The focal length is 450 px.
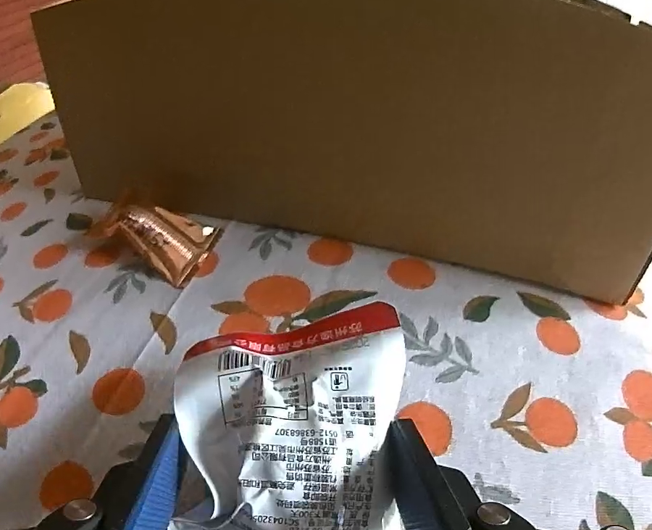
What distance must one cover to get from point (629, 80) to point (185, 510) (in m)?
0.19

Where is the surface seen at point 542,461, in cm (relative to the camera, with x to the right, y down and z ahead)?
(7.4, 6.3, 12.5)

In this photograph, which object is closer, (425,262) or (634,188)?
(634,188)

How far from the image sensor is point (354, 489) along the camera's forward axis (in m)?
0.10

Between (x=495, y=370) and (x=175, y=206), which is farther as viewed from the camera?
(x=175, y=206)

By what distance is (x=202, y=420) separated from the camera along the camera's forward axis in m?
0.11

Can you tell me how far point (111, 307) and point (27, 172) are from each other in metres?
0.20

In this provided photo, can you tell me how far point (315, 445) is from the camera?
3.85 inches

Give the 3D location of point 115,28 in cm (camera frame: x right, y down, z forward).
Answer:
(-8.9, -10.7, 16.1)

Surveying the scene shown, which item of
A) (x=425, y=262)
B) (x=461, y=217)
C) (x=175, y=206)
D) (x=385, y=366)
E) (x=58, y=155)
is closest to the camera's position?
(x=385, y=366)

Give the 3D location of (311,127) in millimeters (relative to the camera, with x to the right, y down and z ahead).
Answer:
(-5, -55, 173)

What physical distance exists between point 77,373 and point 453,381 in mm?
142

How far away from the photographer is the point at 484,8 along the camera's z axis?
12.2 centimetres

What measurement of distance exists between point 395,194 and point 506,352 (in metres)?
0.08

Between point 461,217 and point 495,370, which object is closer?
point 495,370

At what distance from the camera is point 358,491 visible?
96 mm

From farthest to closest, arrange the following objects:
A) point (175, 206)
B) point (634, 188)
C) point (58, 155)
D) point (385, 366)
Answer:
1. point (58, 155)
2. point (175, 206)
3. point (634, 188)
4. point (385, 366)

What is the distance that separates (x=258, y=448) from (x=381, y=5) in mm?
139

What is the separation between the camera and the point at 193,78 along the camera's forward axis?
171mm

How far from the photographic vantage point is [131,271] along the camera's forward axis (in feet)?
0.64

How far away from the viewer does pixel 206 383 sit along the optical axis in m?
0.11

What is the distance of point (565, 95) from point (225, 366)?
14.2cm

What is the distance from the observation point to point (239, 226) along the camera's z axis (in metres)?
0.22
